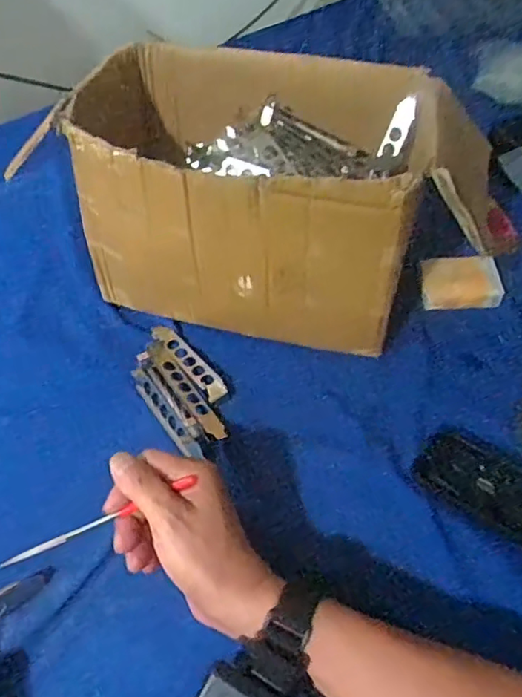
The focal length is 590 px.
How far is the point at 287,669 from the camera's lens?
1.119 feet

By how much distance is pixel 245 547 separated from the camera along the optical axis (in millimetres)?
377

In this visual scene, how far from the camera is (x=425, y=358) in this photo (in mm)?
577

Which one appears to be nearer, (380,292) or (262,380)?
(380,292)

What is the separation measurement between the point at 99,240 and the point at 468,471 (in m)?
0.377

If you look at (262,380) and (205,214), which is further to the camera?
(262,380)

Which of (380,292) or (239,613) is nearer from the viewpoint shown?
(239,613)

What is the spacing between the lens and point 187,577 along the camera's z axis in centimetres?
36.3

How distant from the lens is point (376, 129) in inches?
22.79

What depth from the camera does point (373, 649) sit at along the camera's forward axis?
1.108 ft

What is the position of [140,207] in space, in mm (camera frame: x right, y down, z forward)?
(-98, -114, 480)

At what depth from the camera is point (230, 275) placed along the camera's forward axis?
0.520 m

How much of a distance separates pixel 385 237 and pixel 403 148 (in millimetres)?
148

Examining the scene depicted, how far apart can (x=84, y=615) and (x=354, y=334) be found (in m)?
0.322

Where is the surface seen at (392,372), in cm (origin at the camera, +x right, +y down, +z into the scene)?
(12.4, 2.3, 55.8)

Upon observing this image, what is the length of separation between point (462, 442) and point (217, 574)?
0.765 ft

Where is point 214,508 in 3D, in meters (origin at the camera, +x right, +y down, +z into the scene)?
(-0.030, 0.102, 0.377)

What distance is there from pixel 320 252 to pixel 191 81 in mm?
259

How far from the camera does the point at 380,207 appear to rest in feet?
1.450

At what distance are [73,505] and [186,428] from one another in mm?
110

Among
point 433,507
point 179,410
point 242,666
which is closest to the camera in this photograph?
point 242,666

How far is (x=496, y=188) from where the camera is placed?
71.9 cm

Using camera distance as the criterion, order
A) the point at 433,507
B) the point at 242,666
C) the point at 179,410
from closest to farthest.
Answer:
the point at 242,666
the point at 433,507
the point at 179,410
